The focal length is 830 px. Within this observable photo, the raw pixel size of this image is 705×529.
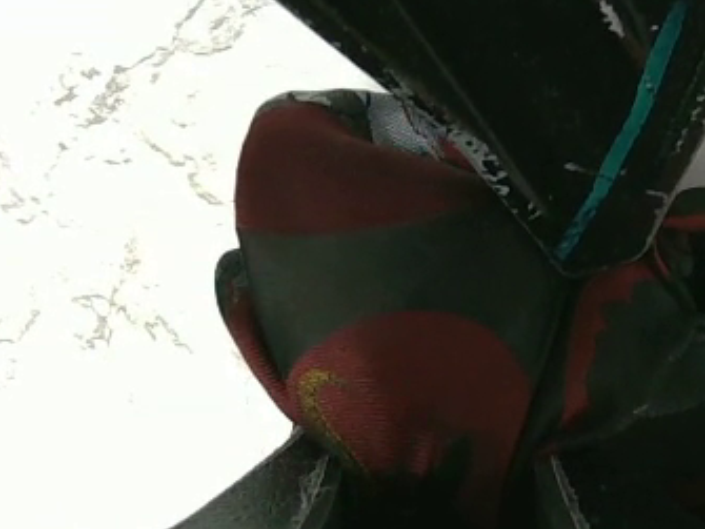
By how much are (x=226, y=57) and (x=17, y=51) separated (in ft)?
0.160

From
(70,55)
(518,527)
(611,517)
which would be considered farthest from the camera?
(70,55)

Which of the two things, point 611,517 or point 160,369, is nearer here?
point 611,517

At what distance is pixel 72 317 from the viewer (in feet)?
0.643

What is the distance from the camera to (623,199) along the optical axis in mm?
99

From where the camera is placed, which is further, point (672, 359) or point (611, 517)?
point (672, 359)

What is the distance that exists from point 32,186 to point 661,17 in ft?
0.486

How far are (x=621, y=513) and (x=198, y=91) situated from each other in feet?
0.390

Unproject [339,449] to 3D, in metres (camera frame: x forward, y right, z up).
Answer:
(0.103, -0.001, -0.023)

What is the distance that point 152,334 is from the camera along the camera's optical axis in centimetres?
18.9

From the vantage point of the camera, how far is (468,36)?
85 millimetres

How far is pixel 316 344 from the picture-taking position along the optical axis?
0.104 m

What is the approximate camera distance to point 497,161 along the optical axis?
96 mm

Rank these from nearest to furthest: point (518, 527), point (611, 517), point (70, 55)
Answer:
1. point (611, 517)
2. point (518, 527)
3. point (70, 55)

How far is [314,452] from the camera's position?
0.106m

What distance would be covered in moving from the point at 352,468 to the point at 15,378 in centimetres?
13.2

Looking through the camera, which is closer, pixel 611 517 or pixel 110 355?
pixel 611 517

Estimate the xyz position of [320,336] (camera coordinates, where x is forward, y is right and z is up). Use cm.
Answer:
(10.3, -0.4, -0.9)

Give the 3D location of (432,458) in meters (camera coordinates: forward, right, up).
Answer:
(0.099, 0.010, -0.023)

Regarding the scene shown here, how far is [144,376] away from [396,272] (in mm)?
108

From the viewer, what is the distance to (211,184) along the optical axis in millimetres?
172

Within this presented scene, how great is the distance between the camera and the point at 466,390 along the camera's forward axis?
0.325 feet

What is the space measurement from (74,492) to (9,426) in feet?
0.075
